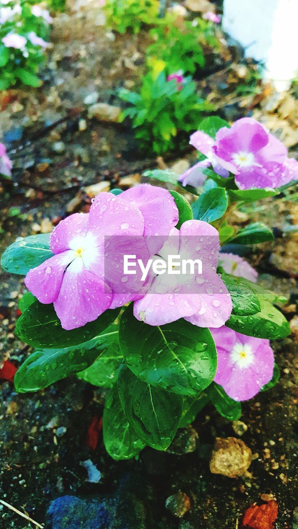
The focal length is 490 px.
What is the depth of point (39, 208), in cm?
40.8
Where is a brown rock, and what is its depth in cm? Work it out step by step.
Location: (230, 457)
Endpoints: (210, 464), (251, 451)
Span in pixels = √((251 − 210)² + (464 − 451)²) = 43 px
Actual span ≈ 2.2 cm
Depth = focal length × actual span / span in pixels = 490 × 2.2 / 43 = 25.1 cm
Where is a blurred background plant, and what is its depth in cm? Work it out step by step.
Location: (164, 111)
Endpoints: (136, 137), (193, 81)
Span in pixels = √((193 − 136)² + (137 − 81)²) = 80 px
Actual span ≈ 7.3 cm
Depth = focal length × actual span / span in pixels = 490 × 7.3 / 80 = 44.7 cm
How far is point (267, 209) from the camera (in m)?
0.386
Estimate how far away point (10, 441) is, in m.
0.273
